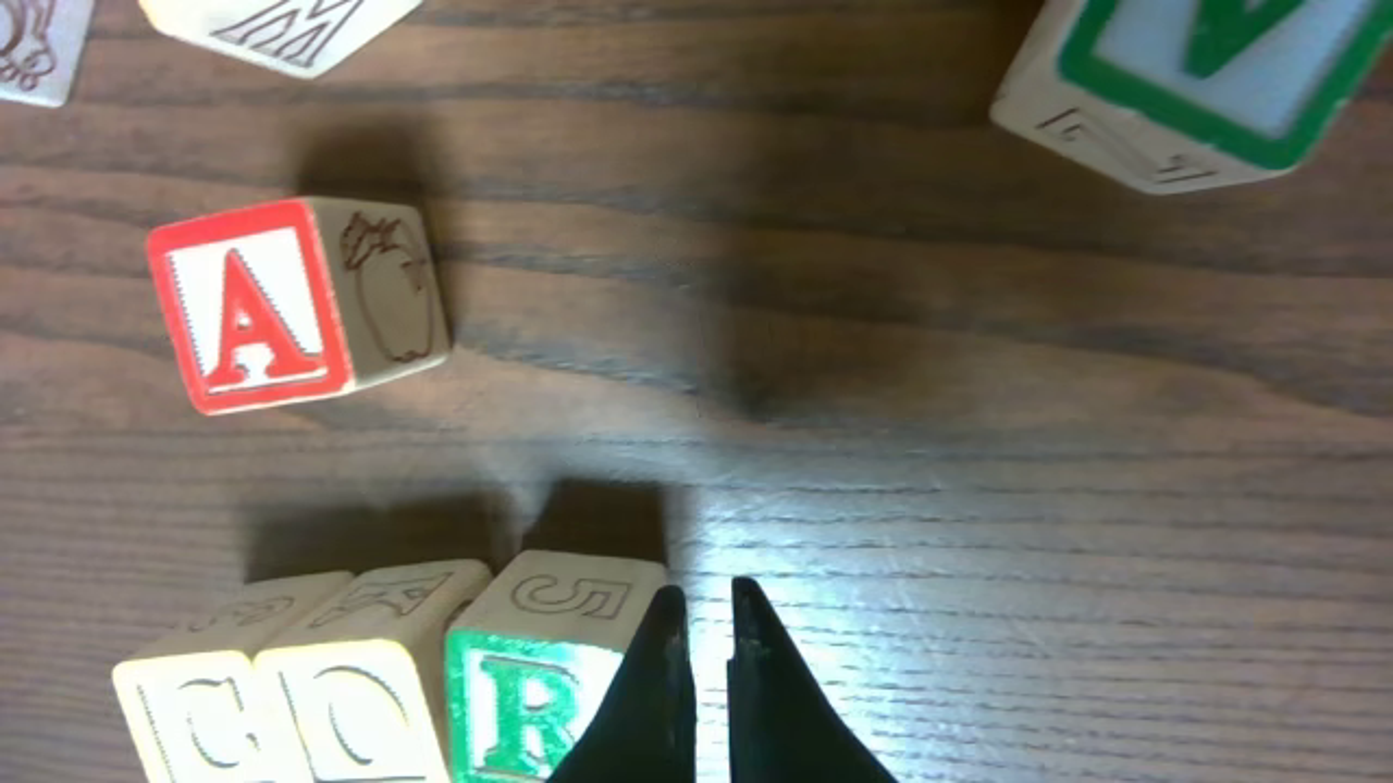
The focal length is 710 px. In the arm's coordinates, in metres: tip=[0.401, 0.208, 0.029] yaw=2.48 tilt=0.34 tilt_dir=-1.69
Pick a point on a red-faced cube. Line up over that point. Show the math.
Red-faced cube: at (297, 290)
Going straight down, the gripper lands at: (726, 549)
Error right in the picture ≈ -0.060 m
Error up in the picture ≈ 0.047 m
Picture right, in the arm's axes = (cos(yaw), sin(yaw)) = (cos(2.48), sin(2.48)) = (-0.789, 0.614)
Picture up, in the arm's axes = (-sin(yaw), cos(yaw)) = (-0.614, -0.789)
Move = error right * picture right + error up * picture up = -0.060 * (-0.789, 0.614) + 0.047 * (-0.614, -0.789) = (0.018, -0.074) m
New position = tip + move = (0.401, 0.208) + (0.018, -0.074) = (0.419, 0.134) m
Distance to move = sqrt(0.018^2 + (-0.074)^2) = 0.076 m
Lined up before moving (within 0.02 m)? 0.076 >= 0.02, so no
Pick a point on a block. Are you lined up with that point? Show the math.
Block: at (1187, 94)
Going straight down, the gripper lands at: (726, 549)
Error right in the picture ≈ 0.056 m
Error up in the picture ≈ 0.069 m
Picture right, in the arm's axes = (cos(yaw), sin(yaw)) = (cos(2.48), sin(2.48)) = (-0.789, 0.614)
Picture up, in the arm's axes = (-sin(yaw), cos(yaw)) = (-0.614, -0.789)
Move = error right * picture right + error up * picture up = 0.056 * (-0.789, 0.614) + 0.069 * (-0.614, -0.789) = (-0.087, -0.020) m
New position = tip + move = (0.401, 0.208) + (-0.087, -0.020) = (0.314, 0.188) m
Distance to move = sqrt((-0.087)^2 + (-0.020)^2) = 0.089 m
Lined up (within 0.02 m)? 0.089 >= 0.02, so no
